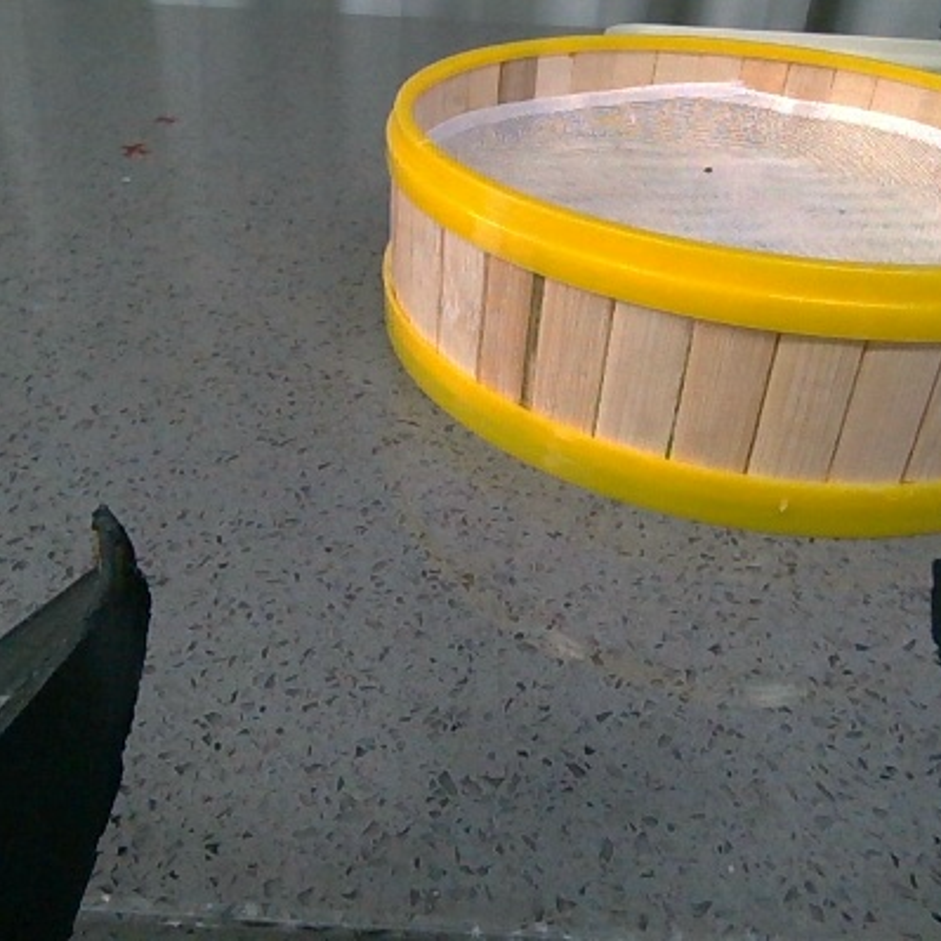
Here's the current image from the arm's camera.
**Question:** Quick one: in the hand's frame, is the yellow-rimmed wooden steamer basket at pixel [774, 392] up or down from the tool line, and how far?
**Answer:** down: 1.2 in

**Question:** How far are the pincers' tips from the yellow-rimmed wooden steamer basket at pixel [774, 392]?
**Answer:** 4.6 in

